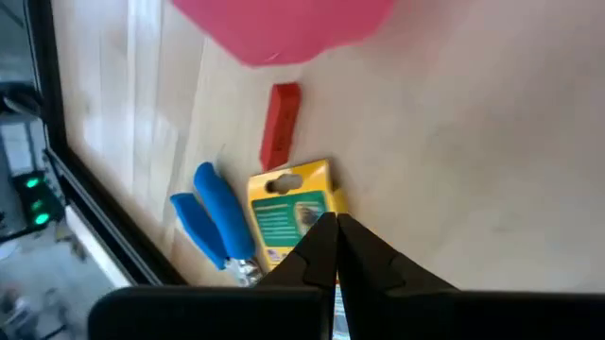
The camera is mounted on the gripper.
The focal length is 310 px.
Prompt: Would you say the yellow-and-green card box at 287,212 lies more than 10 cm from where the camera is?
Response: yes

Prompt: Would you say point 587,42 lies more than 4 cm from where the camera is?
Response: yes

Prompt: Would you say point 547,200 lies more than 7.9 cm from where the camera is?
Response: yes

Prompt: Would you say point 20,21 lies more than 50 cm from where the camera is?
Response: no

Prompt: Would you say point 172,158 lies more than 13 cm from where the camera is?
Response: yes

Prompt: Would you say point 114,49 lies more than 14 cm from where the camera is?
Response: yes

